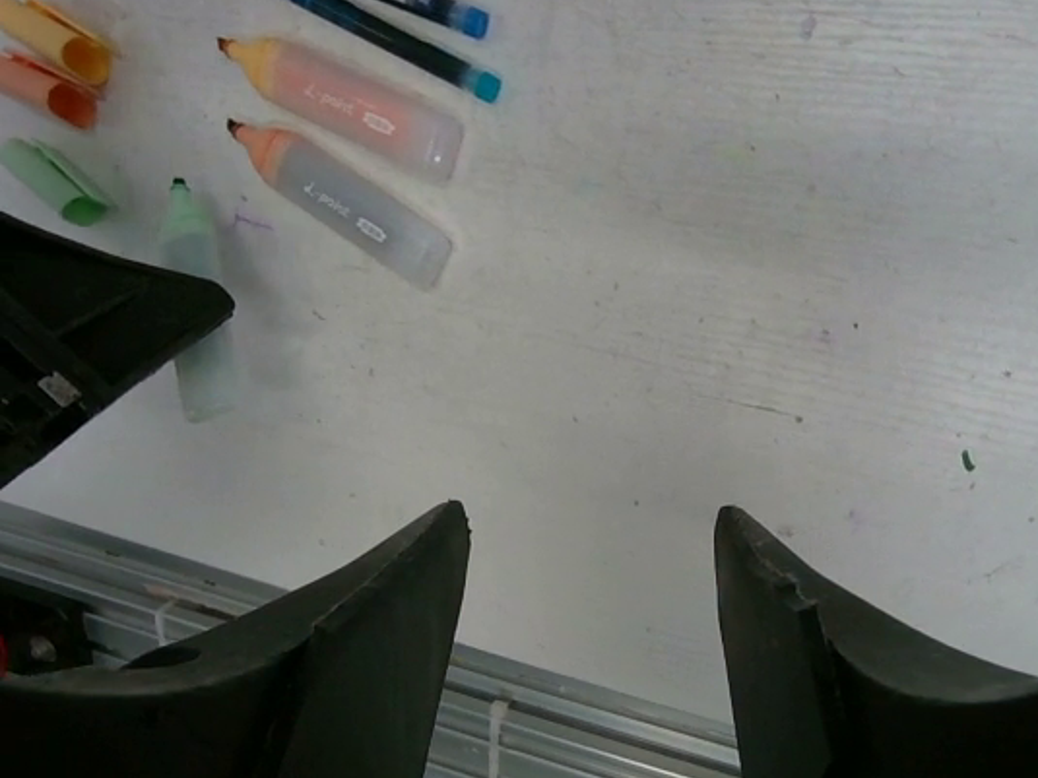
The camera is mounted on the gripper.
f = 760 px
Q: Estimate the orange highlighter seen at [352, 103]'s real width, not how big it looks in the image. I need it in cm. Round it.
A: My estimate is 2 centimetres.
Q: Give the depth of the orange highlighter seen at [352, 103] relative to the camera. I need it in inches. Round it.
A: Roughly 11 inches.
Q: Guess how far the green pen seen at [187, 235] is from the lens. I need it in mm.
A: The camera is 317 millimetres from the green pen seen at [187, 235].
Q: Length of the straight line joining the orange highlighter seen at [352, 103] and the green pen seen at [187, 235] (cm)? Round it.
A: About 10 centimetres.
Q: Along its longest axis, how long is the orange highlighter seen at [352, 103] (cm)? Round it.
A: Around 10 centimetres long.
